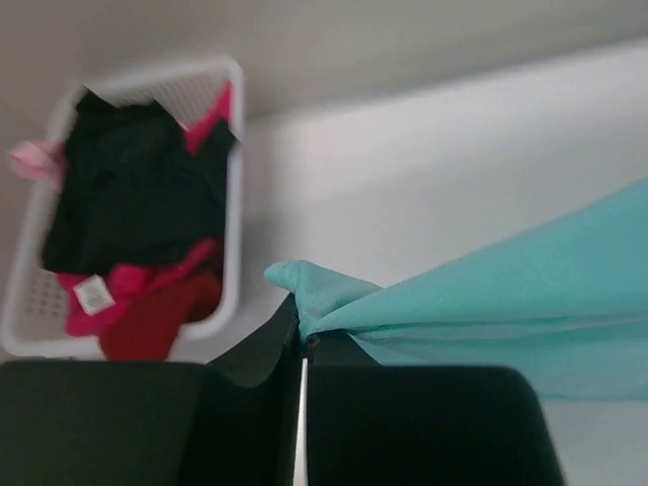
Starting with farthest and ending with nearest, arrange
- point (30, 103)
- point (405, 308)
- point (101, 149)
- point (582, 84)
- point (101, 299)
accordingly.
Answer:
point (30, 103)
point (582, 84)
point (101, 149)
point (101, 299)
point (405, 308)

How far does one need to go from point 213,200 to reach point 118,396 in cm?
39.0

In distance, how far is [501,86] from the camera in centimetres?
51.2

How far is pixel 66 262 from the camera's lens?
1.307 ft

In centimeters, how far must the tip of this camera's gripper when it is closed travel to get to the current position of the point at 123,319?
27.9

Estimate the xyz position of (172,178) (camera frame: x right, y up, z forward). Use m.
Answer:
(-0.156, 0.070, 0.408)

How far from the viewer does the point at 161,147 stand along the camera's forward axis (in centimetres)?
43.2

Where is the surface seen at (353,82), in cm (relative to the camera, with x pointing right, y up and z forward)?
(4.2, 23.1, 55.7)

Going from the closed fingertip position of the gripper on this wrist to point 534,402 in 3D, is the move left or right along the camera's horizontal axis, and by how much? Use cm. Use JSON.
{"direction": "right", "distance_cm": 2.4}

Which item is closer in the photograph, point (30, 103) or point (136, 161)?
point (136, 161)

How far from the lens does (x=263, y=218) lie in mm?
511

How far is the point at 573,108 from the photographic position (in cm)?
47.8

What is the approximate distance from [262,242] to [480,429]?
0.476 m

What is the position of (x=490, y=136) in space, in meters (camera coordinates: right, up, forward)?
(0.205, 0.136, 0.488)

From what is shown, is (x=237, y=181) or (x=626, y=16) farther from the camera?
(x=626, y=16)

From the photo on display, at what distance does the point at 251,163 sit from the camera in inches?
21.64

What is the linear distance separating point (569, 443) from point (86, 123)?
2.047 feet

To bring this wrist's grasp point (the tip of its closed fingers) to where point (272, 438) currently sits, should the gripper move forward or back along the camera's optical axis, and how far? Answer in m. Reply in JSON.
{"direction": "back", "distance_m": 0.092}

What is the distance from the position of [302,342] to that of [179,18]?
1.569 feet

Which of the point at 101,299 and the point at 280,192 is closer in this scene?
the point at 101,299

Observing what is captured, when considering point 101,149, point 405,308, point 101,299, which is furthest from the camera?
point 101,149

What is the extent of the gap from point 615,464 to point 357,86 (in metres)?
0.514

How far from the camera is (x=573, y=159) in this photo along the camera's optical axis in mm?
454

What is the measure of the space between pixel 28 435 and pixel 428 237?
44.9 centimetres

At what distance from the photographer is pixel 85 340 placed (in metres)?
0.377

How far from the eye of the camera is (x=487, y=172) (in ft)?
1.541

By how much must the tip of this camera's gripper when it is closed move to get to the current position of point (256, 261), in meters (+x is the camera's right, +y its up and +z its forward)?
(-0.077, -0.002, 0.340)
